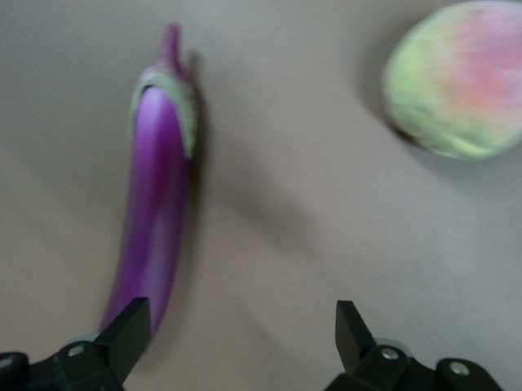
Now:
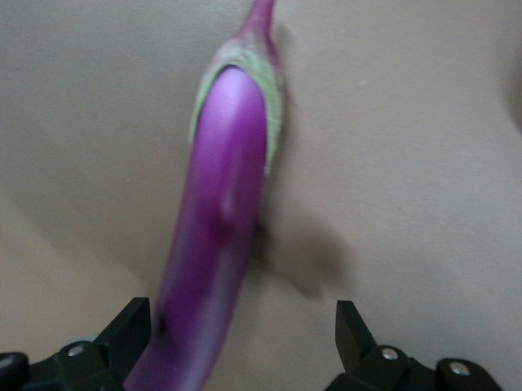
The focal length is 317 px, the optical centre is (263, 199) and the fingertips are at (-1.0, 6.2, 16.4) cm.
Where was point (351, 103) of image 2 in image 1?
[249, 101]
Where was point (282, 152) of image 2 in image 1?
[205, 142]
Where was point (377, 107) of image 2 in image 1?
[268, 103]
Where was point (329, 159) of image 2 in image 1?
[238, 143]
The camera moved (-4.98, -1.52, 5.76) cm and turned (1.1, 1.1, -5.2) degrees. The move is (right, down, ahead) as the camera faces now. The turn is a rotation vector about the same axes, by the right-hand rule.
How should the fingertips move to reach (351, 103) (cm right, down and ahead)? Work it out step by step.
Match in image 1: (249, 101)
Lens distortion: small
With the camera's turn undone = (249, 101) rotated by (-1.1, -1.1, 5.2) degrees = (252, 106)
Disparity in x = 252 - 351 = -99 px
Pixels from centre = 252 - 263 = -11 px
Depth = (focal length × move right - pixels from centre × move ahead) / disparity = (317 × (-4.98) - (-11) × 5.76) / (-99) = (-1578.66 - (-63.36)) / (-99) = -1515.3 / (-99) = 15.3 cm
Right of the camera = (x - centre x) × depth / focal length = (351 - 263) × 15.3 / 317 = 4.2 cm
Down from the camera = (y - centre y) × depth / focal length = (103 - 199) × 15.3 / 317 = -4.6 cm
Offset = (right, down, depth) - fingertips = (4.2, -4.6, 15.3) - (-1.0, 6.2, 16.4) = (5.2, -10.8, -1.1) cm
Is that point where the fingertips would close? no
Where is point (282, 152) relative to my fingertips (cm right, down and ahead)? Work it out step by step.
Match in image 1: (205, 142)
Lens distortion: small
With the camera's turn undone = (205, 142) rotated by (-1.1, -1.1, 5.2) degrees = (204, 143)
Disparity in x = 204 - 282 = -78 px
Pixels from centre = 204 - 263 = -59 px
Depth = (focal length × move right - pixels from centre × move ahead) / disparity = (317 × (-4.98) - (-59) × 5.76) / (-78) = (-1578.66 - (-339.84)) / (-78) = -1238.82 / (-78) = 15.9 cm
Right of the camera = (x - centre x) × depth / focal length = (282 - 263) × 15.9 / 317 = 1.0 cm
Down from the camera = (y - centre y) × depth / focal length = (152 - 199) × 15.9 / 317 = -2.4 cm
Offset = (right, down, depth) - fingertips = (1.0, -2.4, 15.9) - (-1.0, 6.2, 16.4) = (2.0, -8.6, -0.5) cm
Is that point where the fingertips would close? no
